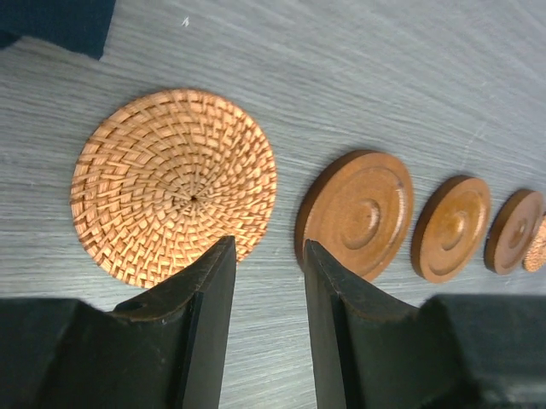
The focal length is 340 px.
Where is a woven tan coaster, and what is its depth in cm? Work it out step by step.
Location: (175, 175)
Edges: (73, 213), (272, 154)
Size in pixels = √((272 − 73)² + (213 − 154)²) = 208 px
Physical size ≈ 10.4 cm
Depth = focal length × physical size ÷ size in pixels = 340 × 10.4 ÷ 208 = 17.0 cm
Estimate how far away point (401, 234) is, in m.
0.271
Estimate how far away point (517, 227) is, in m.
0.405
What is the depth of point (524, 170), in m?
0.377
